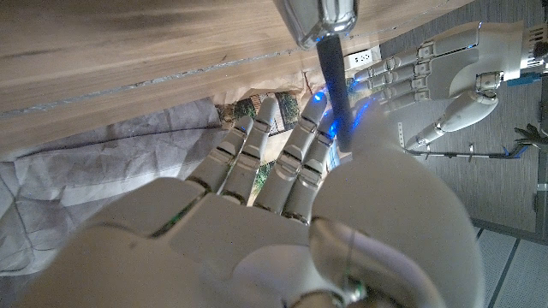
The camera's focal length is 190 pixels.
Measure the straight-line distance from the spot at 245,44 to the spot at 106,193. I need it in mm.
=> ~448 mm
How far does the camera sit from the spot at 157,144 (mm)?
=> ~486 mm
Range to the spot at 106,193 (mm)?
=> ~435 mm
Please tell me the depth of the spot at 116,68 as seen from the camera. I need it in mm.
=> ~183 mm
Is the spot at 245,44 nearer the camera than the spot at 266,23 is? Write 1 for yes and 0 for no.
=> 0
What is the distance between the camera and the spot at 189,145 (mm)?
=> ~533 mm
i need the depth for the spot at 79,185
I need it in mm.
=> ~414 mm
